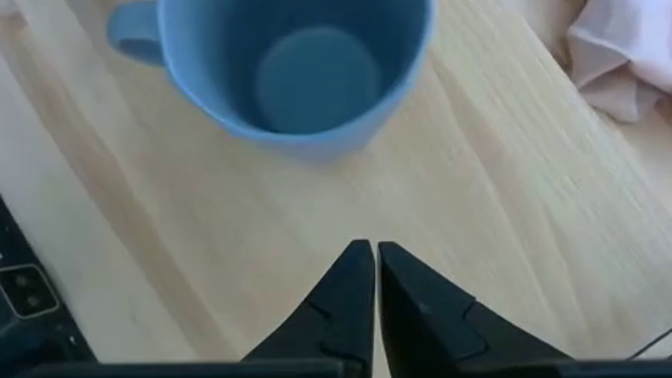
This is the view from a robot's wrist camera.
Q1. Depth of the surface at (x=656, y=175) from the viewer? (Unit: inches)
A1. 14.7 inches.

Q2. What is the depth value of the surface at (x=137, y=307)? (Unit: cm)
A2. 38.7 centimetres.

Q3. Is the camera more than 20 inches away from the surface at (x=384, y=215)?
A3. No.

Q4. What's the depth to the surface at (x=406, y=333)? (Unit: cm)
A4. 8.3 centimetres.

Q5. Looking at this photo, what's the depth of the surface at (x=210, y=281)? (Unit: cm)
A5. 38.5 centimetres.

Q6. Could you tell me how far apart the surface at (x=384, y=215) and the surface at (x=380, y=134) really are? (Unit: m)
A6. 0.042 metres.

